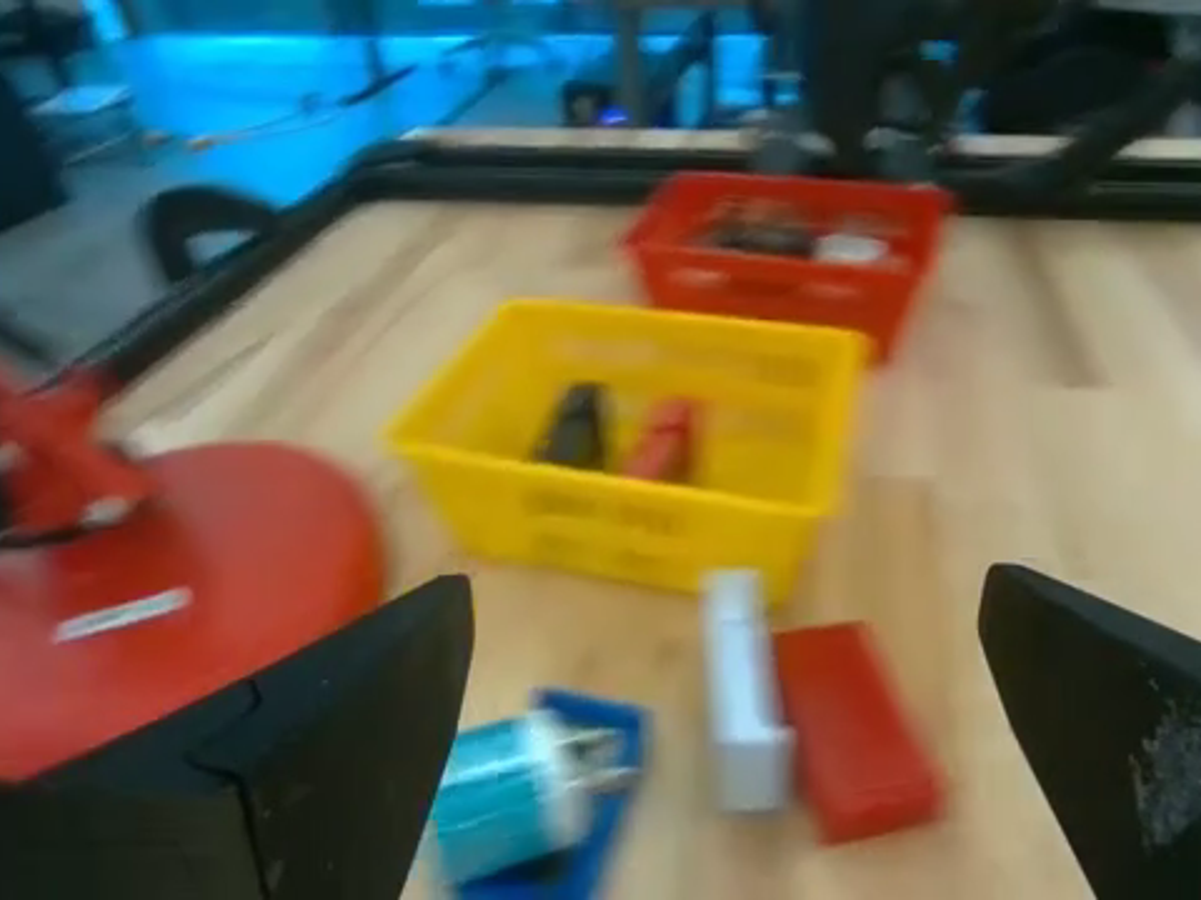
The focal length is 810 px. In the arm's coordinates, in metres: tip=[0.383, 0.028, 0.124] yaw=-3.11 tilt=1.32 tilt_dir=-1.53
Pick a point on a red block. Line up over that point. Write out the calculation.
Red block: at (866, 771)
Spot straight below the gripper: below the image
Gap right in the image ≈ 0.040 m
Gap up in the image ≈ 0.052 m
Image right, in the arm's axes = (cos(yaw), sin(yaw)) = (cos(-3.11), sin(-3.11)) = (-1.000, -0.032)
Image up, in the arm's axes = (-sin(yaw), cos(yaw)) = (0.032, -1.000)
Move = gap right × image right + gap up × image up = 0.040 × (-1.000, -0.032) + 0.052 × (0.032, -1.000) = (-0.038, -0.053) m
Target = tip + move = (0.383, 0.028) + (-0.038, -0.053) = (0.345, -0.025) m
Distance to move = √((-0.038)² + (-0.053)²) = 0.065 m
Lined up before moving (within 0.02 m)? 0.065 ≥ 0.02, so no
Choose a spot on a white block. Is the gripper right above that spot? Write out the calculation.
White block: at (744, 696)
Spot straight below the gripper: below the image
Gap right in the image ≈ 0.007 m
Gap up in the image ≈ 0.063 m
Image right, in the arm's axes = (cos(yaw), sin(yaw)) = (cos(-3.11), sin(-3.11)) = (-1.000, -0.032)
Image up, in the arm's axes = (-sin(yaw), cos(yaw)) = (0.032, -1.000)
Move = gap right × image right + gap up × image up = 0.007 × (-1.000, -0.032) + 0.063 × (0.032, -1.000) = (-0.005, -0.063) m
Target = tip + move = (0.383, 0.028) + (-0.005, -0.063) = (0.378, -0.035) m
Distance to move = √((-0.005)² + (-0.063)²) = 0.063 m
Lined up (within 0.02 m)? 0.063 ≥ 0.02, so no
